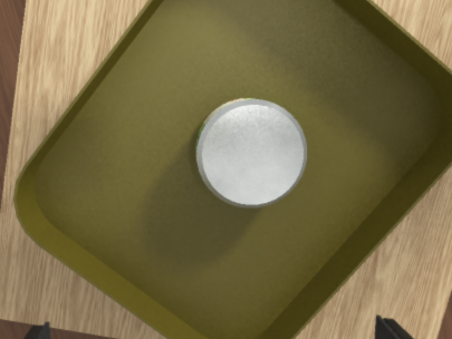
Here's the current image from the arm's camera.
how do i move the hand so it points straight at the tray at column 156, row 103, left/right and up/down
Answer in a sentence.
To face the tray head-on, the hand should translate 27 mm to the left and 53 mm up.
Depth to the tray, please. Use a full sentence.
The distance between the camera and the tray comes out to 310 mm.
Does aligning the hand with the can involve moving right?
Yes.
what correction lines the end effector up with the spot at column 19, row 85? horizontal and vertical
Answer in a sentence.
In the plane perpendicular to the gripper's axis, the tool must move to align with the spot at column 19, row 85 by 142 mm to the left and 68 mm up.
